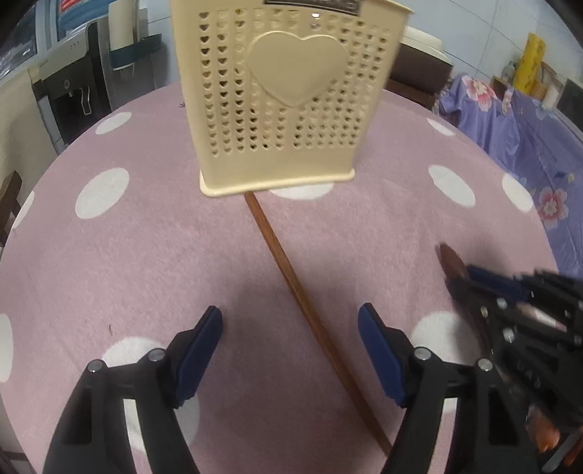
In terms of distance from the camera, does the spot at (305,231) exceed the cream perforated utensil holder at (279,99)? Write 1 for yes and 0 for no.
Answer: 1
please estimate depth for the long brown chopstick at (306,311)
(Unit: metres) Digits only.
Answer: 0.125
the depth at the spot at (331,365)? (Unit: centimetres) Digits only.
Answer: 11.0
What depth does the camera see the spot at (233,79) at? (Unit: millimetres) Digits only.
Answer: 105
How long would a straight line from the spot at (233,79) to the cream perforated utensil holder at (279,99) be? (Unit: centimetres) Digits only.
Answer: 3.1
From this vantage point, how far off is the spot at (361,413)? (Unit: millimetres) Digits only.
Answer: 93
